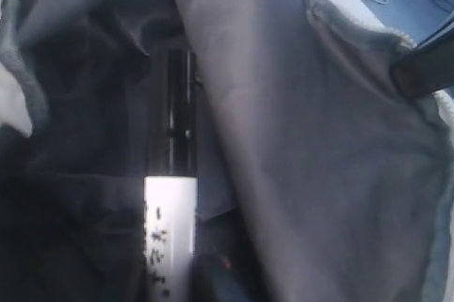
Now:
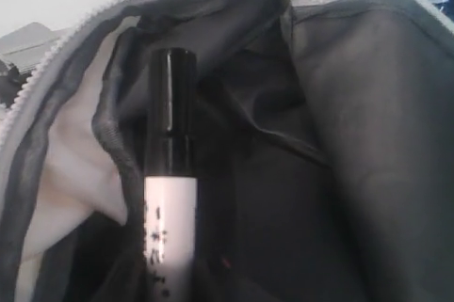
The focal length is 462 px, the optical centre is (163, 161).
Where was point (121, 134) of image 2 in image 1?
[22, 56]
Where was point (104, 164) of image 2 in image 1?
[8, 83]
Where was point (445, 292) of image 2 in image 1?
[278, 175]
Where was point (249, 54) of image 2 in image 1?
out of view
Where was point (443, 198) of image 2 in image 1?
[281, 107]
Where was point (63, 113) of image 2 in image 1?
out of view
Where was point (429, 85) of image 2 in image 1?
[276, 16]
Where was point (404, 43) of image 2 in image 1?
out of view
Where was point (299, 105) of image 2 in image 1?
[181, 33]
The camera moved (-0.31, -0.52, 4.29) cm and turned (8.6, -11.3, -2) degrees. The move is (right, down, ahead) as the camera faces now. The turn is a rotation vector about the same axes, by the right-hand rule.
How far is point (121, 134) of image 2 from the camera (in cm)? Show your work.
Same point in image 1: (22, 56)
Lens distortion: small
Without the rotation = (22, 56) rotated by (-8.6, 11.3, 2) degrees = (122, 127)
Disparity in y = 127 − 134 = -7 px, too small to triangulate
Depth by eye ≈ 17.7 cm
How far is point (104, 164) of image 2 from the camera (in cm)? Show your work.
Same point in image 1: (8, 83)
Lens distortion: small
Without the rotation = (8, 83) rotated by (-8.6, 11.3, 2) degrees = (107, 152)
Disparity in y = 152 − 164 = -12 px
Pixels from centre = 152 − 161 = -9 px
Depth = (focal length × move down − pixels from centre × move ahead) / disparity = (462 × (-0.52) − (-9) × 4.29) / (-12) = (-240.24 − (-38.61)) / (-12) = -201.63 / (-12) = 16.8 cm
